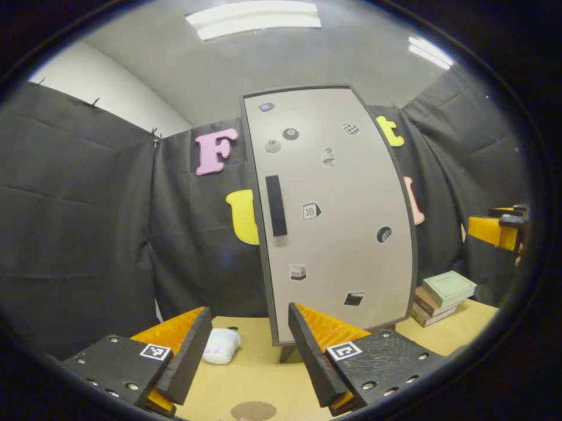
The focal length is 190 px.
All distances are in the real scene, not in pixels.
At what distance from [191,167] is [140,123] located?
1317mm

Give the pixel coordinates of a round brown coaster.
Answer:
(253, 410)

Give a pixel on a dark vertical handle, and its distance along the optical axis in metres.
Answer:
(276, 206), 0.393 metres

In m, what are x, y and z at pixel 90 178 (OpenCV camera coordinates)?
(-1.001, -0.213, 0.594)

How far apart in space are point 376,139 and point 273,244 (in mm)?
420

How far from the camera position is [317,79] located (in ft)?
6.630

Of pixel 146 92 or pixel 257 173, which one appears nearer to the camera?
pixel 257 173

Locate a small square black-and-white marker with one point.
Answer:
[343, 351]

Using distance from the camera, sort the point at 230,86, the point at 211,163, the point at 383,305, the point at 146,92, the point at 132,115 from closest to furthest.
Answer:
the point at 383,305
the point at 211,163
the point at 132,115
the point at 146,92
the point at 230,86

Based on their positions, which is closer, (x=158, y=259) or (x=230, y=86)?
(x=158, y=259)

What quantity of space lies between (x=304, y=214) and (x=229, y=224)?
0.687 metres

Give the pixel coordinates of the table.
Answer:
(262, 374)

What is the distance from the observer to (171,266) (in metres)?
0.958

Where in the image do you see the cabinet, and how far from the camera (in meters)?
(338, 216), 0.415 meters

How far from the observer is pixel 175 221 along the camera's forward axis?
3.352ft

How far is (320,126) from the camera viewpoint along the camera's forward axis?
1.531 ft

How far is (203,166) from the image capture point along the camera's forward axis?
112.5 centimetres

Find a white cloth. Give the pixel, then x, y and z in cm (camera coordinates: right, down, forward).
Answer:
(221, 345), at (-16.9, 50.6, 44.2)

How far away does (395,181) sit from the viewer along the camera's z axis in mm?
404

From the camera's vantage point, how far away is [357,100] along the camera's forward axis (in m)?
0.477

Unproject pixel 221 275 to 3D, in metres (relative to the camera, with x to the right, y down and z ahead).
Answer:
(-0.323, 0.420, 0.956)

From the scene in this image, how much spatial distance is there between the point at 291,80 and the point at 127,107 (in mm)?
2158

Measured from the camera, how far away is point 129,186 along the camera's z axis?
89.8 centimetres
